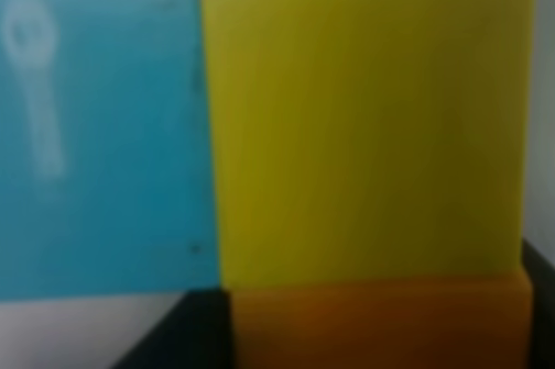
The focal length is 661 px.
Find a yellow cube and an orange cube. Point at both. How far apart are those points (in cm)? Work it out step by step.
Yellow cube: pixel (365, 128), depth ≈ 8.3 cm
Orange cube: pixel (381, 320), depth ≈ 8.8 cm
Offset across the image ≈ 2.6 cm
Depth offset = 8.8 - 8.3 = 0.5 cm
Distance = √(offset across the image² + depth offset²) = √(2.6² + 0.5²) = 2.6 cm
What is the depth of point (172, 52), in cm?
8.3
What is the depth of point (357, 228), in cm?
8.6
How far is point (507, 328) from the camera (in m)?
0.089
